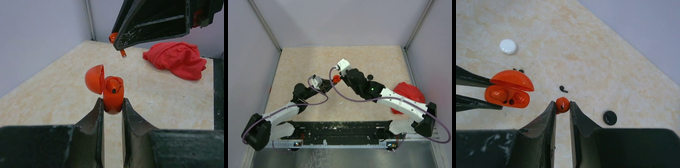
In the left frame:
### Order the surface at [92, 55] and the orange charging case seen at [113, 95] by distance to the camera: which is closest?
The orange charging case seen at [113, 95]

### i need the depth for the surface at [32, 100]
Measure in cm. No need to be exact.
50 centimetres

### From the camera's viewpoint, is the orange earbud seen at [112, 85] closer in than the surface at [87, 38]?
Yes

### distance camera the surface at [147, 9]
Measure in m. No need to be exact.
0.13 metres

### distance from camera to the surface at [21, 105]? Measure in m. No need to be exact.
0.48 metres

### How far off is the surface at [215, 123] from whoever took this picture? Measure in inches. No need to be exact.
15 inches

